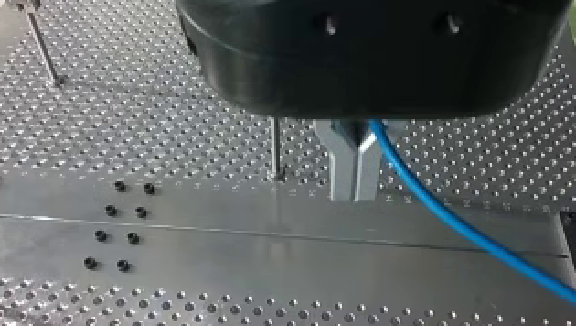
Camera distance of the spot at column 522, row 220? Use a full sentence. The z-distance from the camera to the spot at column 522, row 220 is 55.2 cm.
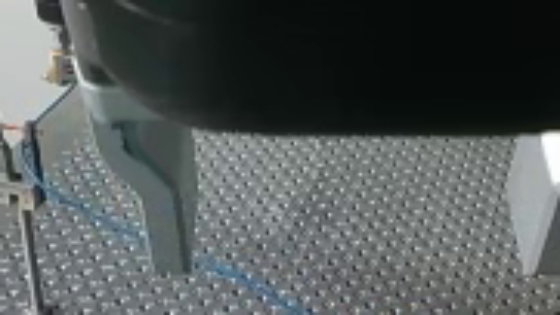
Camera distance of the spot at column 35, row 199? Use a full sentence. The z-distance from the camera to the spot at column 35, row 199 is 62.3 cm.
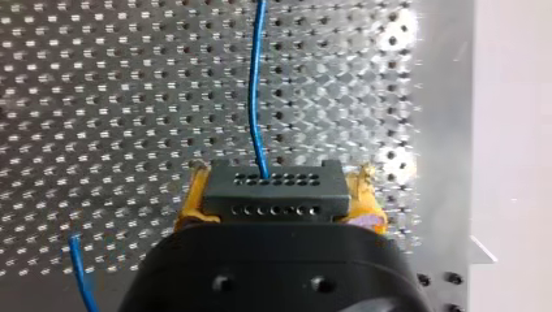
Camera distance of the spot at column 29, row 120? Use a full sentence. The z-distance from the camera to the spot at column 29, row 120 is 34.2 cm.
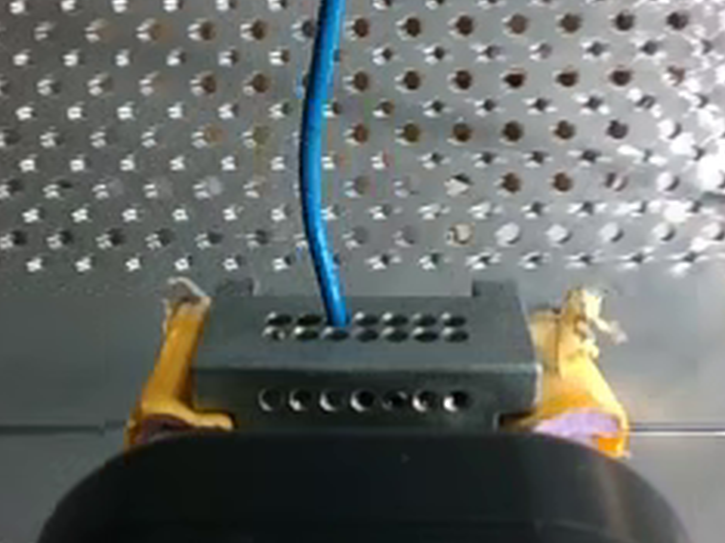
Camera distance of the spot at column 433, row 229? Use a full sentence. The z-distance from the camera to the spot at column 433, row 229 is 36.8 cm.
